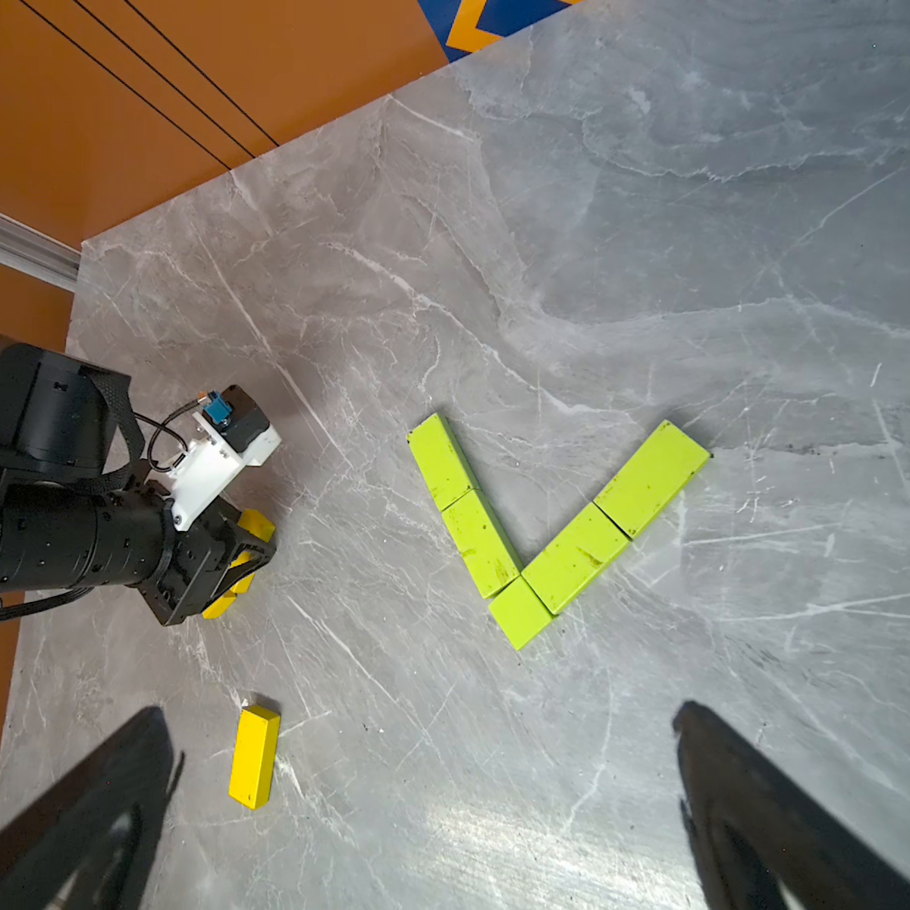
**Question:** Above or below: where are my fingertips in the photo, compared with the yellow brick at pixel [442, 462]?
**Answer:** below

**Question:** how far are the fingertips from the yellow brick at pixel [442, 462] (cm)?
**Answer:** around 26.6 centimeters

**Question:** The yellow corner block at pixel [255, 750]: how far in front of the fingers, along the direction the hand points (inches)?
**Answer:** around 7.6 inches

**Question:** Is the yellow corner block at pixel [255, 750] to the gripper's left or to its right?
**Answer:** left

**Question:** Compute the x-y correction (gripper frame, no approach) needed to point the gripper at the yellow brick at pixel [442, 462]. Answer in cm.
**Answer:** right 1.0 centimeters, then down 8.2 centimeters

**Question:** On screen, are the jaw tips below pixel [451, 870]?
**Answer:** no

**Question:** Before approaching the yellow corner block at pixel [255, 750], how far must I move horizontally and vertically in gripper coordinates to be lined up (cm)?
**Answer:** left 13.3 centimeters, then down 28.7 centimeters

